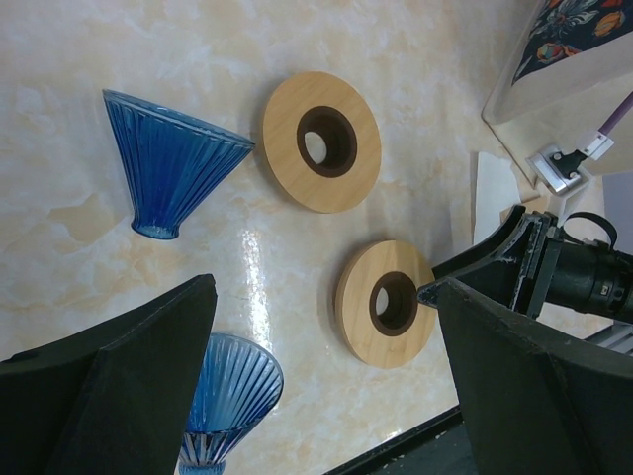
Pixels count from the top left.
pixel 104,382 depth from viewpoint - 3.0 in.
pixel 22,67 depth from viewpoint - 9.3 in.
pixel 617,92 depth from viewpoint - 15.5 in.
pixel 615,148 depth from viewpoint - 17.5 in.
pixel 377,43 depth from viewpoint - 15.6 in.
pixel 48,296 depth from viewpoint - 9.5 in.
